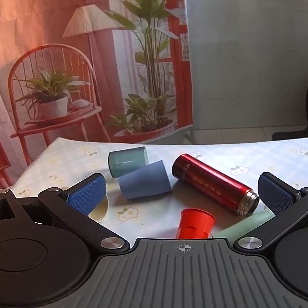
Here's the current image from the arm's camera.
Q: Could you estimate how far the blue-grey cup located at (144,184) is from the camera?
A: 46.5 centimetres.
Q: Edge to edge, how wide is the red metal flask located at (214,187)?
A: 5.6 centimetres.
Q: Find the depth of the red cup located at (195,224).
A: 36.6 centimetres.
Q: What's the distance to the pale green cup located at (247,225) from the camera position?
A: 34.2 centimetres.
